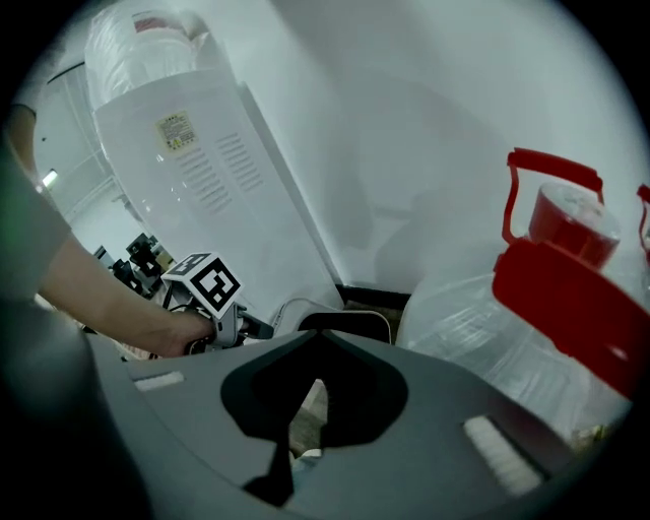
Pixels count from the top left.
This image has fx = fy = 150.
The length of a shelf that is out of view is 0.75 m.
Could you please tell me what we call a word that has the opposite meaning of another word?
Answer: A word with the opposite meaning of another is called an antonym.
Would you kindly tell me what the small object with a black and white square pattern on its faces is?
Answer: It is a cube with printed markers on its faces.
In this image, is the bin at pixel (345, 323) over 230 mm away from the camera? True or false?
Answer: true
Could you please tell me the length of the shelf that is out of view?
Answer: 0.75 m
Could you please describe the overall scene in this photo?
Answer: The photo is a tilted, wide-angle view of an indoor space with pale walls, with part of a dark grey gripper across the bottom. A person's arm reaches in from the left near a cube with a black and white pattern, and a tall white appliance-like unit stands behind it. On the right there are clear plastic items with red parts, including a red handle.
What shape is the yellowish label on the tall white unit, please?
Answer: The label is roughly rectangular.
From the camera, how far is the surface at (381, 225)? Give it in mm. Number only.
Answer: 331
